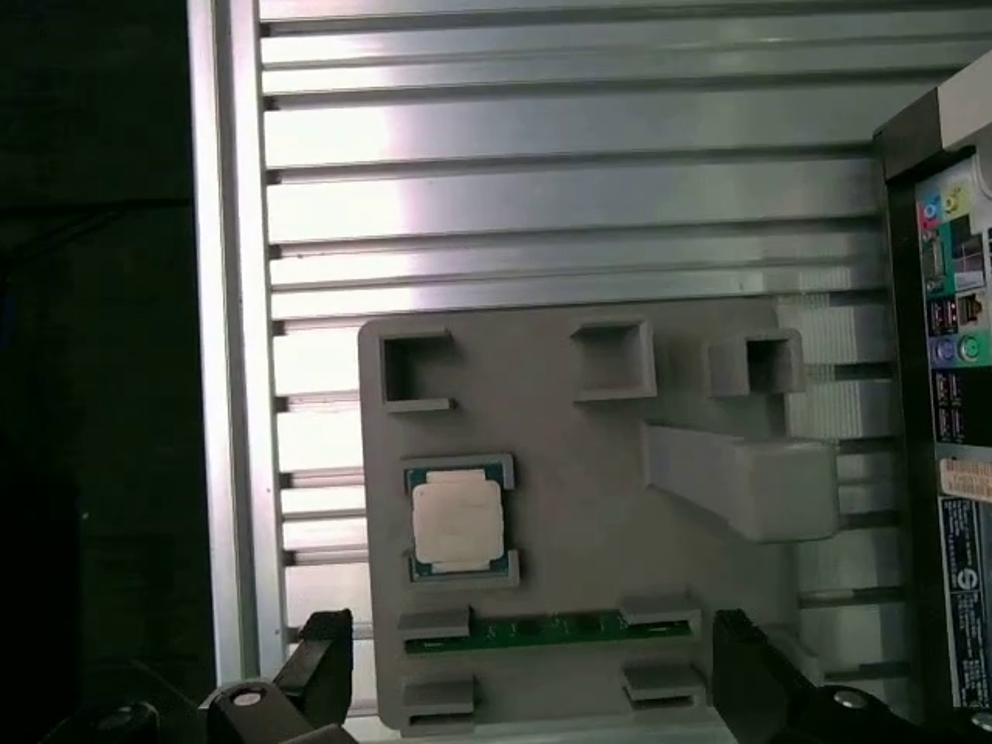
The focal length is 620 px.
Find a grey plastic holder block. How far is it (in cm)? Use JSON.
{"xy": [769, 487], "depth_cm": 17.6}
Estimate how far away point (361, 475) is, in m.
0.320
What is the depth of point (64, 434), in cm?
114.6
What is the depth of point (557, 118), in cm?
32.7
